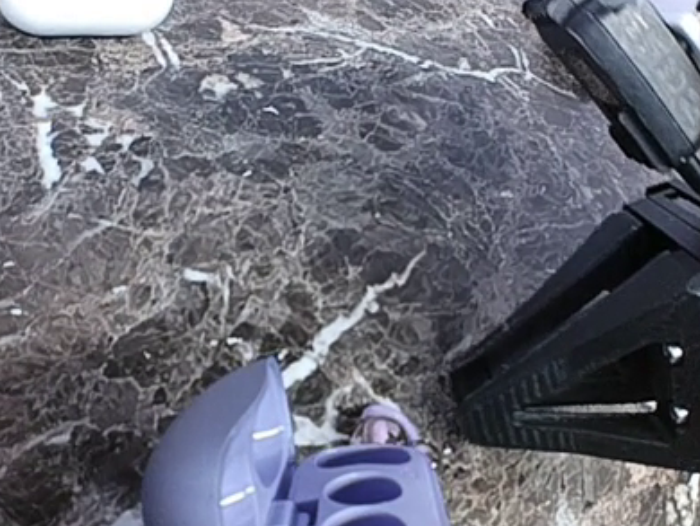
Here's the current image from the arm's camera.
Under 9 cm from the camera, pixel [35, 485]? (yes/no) no
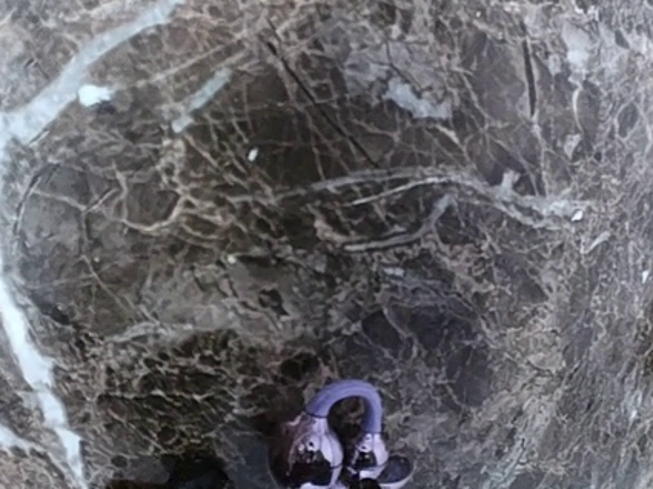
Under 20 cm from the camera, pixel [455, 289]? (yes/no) yes
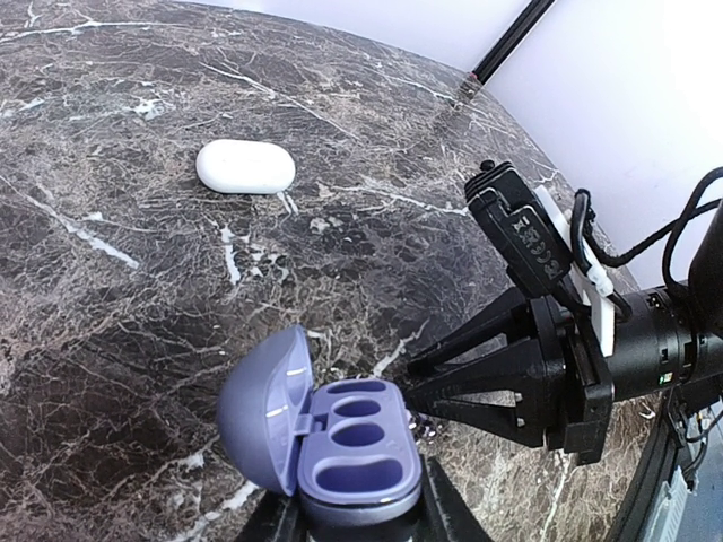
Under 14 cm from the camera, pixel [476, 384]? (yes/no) no
